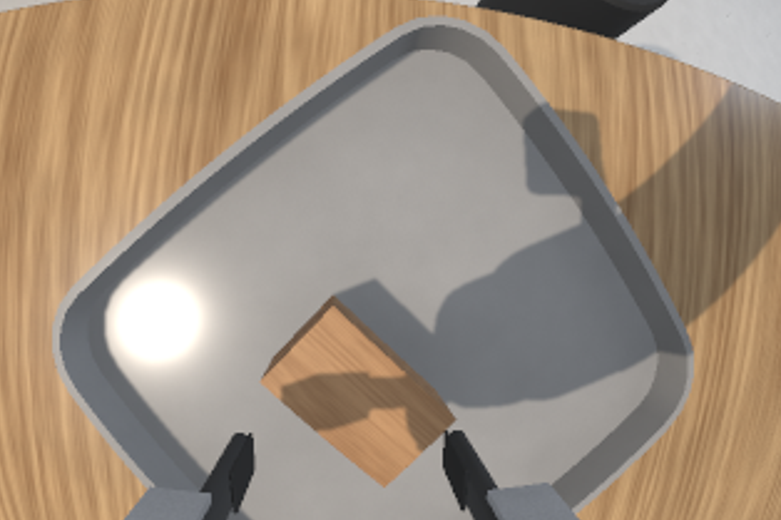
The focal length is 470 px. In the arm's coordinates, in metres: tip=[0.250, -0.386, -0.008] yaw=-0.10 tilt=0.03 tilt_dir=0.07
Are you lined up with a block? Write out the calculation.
Block: pixel (356, 391)
Where the gripper would land: (347, 431)
Error right in the image: about 0.005 m
Error up in the image: about 0.015 m
Image right, in the arm's axes = (cos(yaw), sin(yaw)) = (cos(-0.10), sin(-0.10)) = (0.995, -0.100)
Image up, in the arm's axes = (-sin(yaw), cos(yaw)) = (0.100, 0.995)
Move = error right * image right + error up * image up = 0.005 * (0.995, -0.100) + 0.015 * (0.100, 0.995) = (0.006, 0.014) m
New position = tip + move = (0.250, -0.386) + (0.006, 0.014) = (0.256, -0.372) m
Length of the move = sqrt(0.006^2 + 0.014^2) = 0.015 m
Lined up (within 0.02 m)? 0.015 < 0.02, so yes
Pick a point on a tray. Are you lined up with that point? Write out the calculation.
Tray: pixel (424, 260)
Where the gripper would land: (347, 431)
Error right in the image: about 0.036 m
Error up in the image: about 0.061 m
Image right, in the arm's axes = (cos(yaw), sin(yaw)) = (cos(-0.10), sin(-0.10)) = (0.995, -0.100)
Image up, in the arm's axes = (-sin(yaw), cos(yaw)) = (0.100, 0.995)
Move = error right * image right + error up * image up = 0.036 * (0.995, -0.100) + 0.061 * (0.100, 0.995) = (0.042, 0.057) m
New position = tip + move = (0.250, -0.386) + (0.042, 0.057) = (0.292, -0.329) m
Length of the move = sqrt(0.042^2 + 0.057^2) = 0.071 m
Lined up (within 0.02 m)? 0.071 >= 0.02, so no
